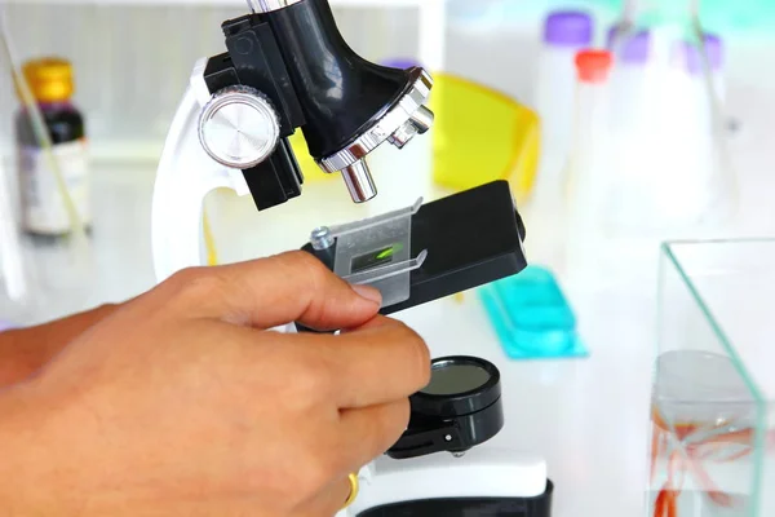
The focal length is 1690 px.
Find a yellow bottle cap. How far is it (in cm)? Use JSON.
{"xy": [49, 79], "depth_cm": 101.8}
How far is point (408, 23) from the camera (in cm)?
124.5
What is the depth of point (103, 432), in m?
0.649
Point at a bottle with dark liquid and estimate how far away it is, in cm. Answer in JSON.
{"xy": [63, 150], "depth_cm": 102.3}
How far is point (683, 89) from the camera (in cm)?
105.0
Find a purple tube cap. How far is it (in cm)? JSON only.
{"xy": [568, 29], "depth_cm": 110.8}
